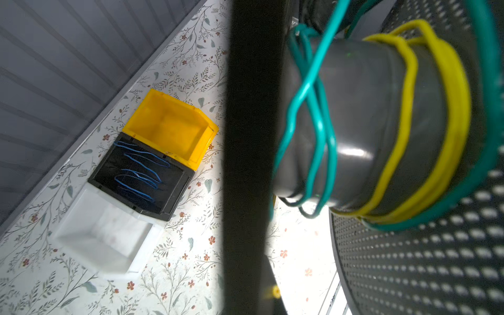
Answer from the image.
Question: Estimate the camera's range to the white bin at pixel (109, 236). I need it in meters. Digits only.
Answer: 0.41

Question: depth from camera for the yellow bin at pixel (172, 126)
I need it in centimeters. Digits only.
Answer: 47

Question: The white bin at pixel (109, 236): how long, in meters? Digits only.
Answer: 0.18

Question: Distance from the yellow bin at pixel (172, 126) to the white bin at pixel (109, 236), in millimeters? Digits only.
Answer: 285

